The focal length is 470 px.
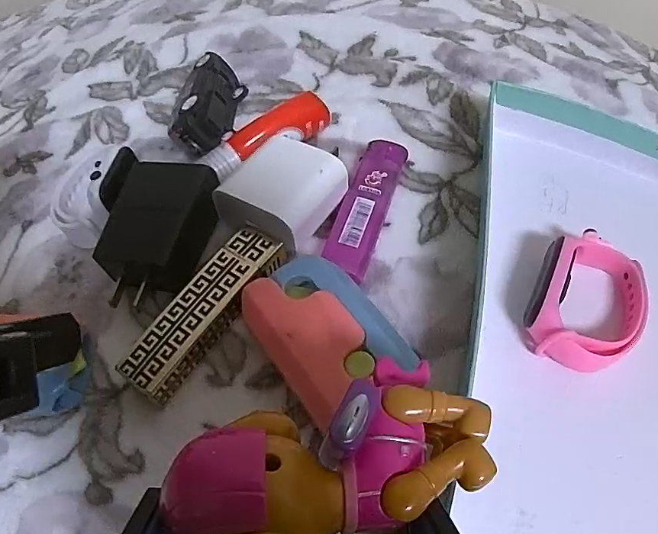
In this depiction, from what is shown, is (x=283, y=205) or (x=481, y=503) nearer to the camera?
(x=481, y=503)

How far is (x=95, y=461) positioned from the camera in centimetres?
15.3

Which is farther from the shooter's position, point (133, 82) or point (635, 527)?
point (133, 82)

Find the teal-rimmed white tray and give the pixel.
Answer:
(487, 294)

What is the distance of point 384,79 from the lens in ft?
0.877

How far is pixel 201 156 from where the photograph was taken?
0.239 metres

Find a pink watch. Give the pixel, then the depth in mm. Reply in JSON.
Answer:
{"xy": [583, 310], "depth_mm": 177}

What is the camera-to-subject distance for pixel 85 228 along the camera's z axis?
21.2cm

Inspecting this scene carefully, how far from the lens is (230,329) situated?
182 mm

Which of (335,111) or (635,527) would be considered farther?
(335,111)

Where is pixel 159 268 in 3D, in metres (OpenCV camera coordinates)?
(-0.065, -0.001, 0.174)

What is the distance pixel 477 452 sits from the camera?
98mm

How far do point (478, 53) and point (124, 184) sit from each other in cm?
23.9

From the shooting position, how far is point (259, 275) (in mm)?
182

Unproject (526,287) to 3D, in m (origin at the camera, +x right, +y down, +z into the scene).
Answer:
(0.082, 0.005, 0.184)

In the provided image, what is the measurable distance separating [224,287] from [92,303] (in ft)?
0.225

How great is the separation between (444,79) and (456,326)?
0.542ft

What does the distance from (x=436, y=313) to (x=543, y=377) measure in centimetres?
4.9

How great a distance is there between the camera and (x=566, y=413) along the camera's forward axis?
0.505 ft
